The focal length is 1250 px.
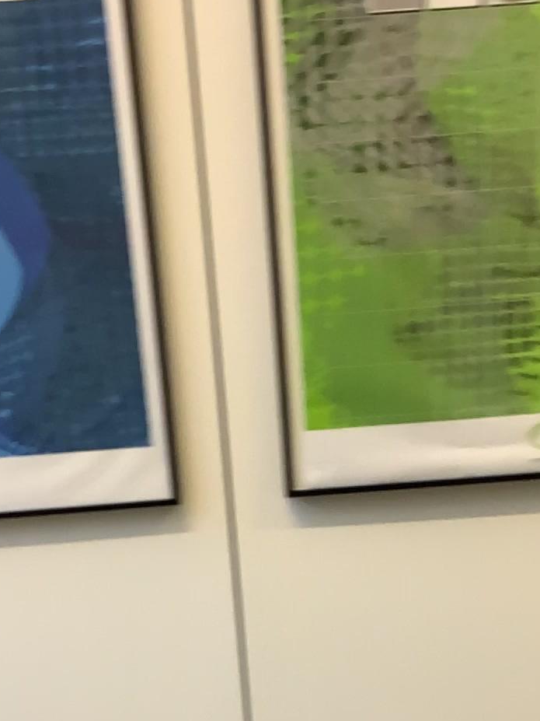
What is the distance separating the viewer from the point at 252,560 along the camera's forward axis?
2035mm

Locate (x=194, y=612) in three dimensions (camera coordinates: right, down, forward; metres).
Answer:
(-0.13, 0.42, 2.05)

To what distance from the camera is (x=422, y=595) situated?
2052 millimetres

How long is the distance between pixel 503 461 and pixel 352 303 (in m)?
0.35

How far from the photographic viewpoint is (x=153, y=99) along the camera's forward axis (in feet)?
6.15

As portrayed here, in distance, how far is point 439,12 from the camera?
1.85 metres

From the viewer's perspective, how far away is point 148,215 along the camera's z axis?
1905 mm

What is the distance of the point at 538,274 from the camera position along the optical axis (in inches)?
75.7

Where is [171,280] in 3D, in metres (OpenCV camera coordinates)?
(-0.15, -0.12, 1.93)

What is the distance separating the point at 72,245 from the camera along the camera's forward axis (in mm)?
1907

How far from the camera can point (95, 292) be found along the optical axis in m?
1.92

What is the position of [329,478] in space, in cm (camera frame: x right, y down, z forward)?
(9, 19, 199)

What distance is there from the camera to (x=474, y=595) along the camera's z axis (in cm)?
205
